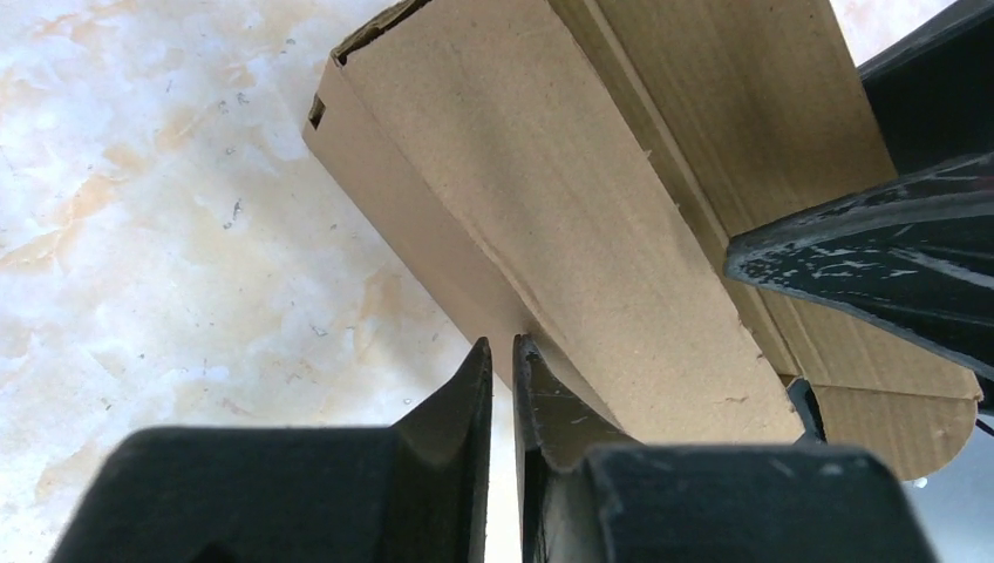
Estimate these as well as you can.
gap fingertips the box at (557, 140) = 0.06 m.
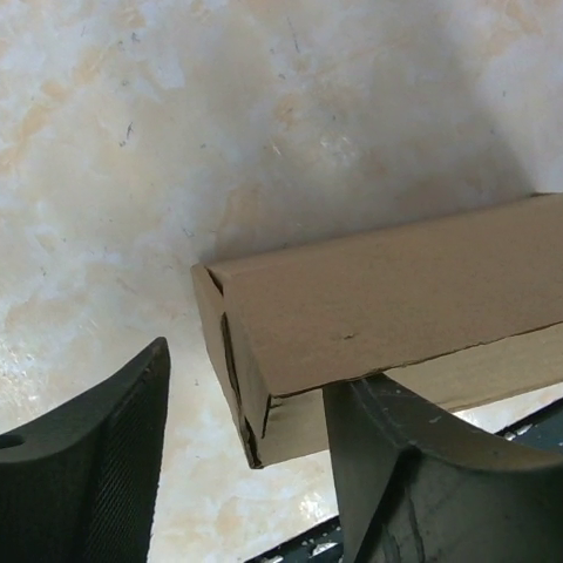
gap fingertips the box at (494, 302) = 0.07 m.
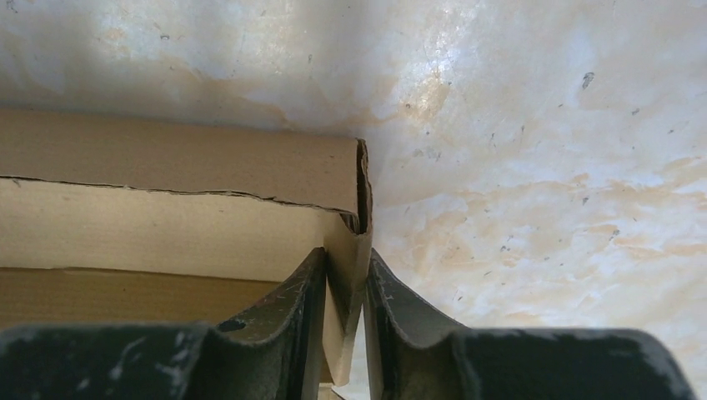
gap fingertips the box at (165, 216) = 0.08 m.
